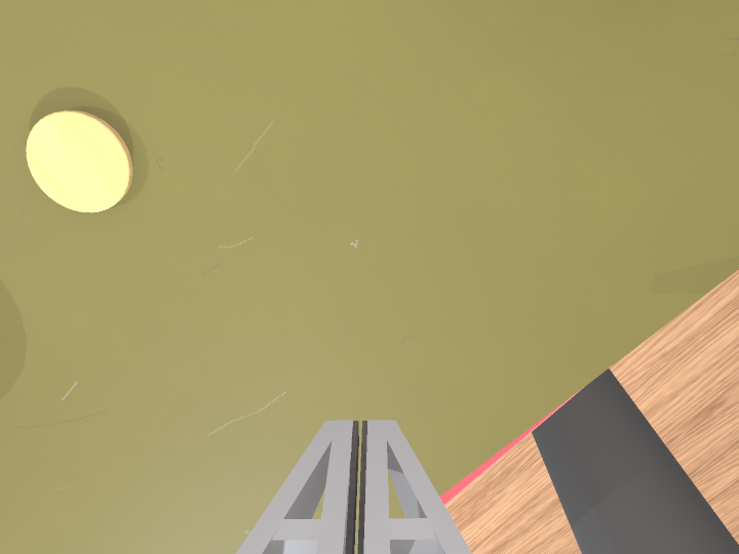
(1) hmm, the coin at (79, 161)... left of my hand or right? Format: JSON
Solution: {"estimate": "left"}
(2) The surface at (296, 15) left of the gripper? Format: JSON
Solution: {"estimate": true}
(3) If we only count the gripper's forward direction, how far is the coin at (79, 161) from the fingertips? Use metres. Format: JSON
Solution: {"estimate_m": 0.034}
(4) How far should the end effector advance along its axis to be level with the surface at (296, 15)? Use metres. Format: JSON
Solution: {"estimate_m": 0.036}
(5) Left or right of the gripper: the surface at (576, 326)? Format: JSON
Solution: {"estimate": "right"}
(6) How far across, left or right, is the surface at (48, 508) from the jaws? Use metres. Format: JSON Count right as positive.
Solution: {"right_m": -0.089}
